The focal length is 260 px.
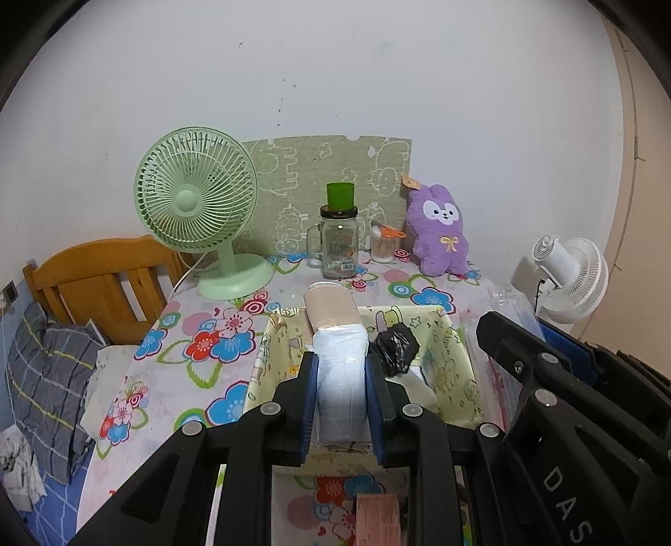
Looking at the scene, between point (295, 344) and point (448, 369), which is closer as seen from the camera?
point (448, 369)

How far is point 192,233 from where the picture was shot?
353 mm

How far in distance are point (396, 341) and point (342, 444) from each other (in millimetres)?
170

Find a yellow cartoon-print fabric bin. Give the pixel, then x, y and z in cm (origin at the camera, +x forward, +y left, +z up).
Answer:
(458,356), at (22.5, -11.5, -6.0)

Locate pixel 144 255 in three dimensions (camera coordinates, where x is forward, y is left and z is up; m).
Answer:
(0.536, 0.510, 0.101)

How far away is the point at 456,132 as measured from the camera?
0.495 meters

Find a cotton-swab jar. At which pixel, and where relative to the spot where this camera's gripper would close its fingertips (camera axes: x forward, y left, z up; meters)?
[383, 245], offset (0.427, -0.099, 0.141)

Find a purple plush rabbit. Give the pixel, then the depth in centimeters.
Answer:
(440,231), 50.7 centimeters

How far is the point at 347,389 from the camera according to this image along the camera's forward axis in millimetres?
112

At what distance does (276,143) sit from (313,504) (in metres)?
0.620

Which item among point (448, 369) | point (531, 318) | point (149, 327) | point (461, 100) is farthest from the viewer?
point (149, 327)

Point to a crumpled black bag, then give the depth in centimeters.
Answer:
(394, 346), 26.0 centimeters

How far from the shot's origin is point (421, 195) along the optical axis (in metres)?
0.539

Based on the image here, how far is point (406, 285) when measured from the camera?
1.639 ft

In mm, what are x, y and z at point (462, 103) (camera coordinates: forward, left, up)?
(450, -305, 467)

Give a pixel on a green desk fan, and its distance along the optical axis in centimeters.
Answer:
(196, 205), 32.5 centimeters

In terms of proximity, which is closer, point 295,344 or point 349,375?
point 349,375

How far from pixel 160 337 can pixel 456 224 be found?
2.082 ft

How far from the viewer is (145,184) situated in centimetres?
29.3

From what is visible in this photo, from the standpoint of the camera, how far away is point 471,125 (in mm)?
483

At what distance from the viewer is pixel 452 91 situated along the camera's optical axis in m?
0.433

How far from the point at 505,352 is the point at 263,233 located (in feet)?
1.951

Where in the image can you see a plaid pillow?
[50, 370]
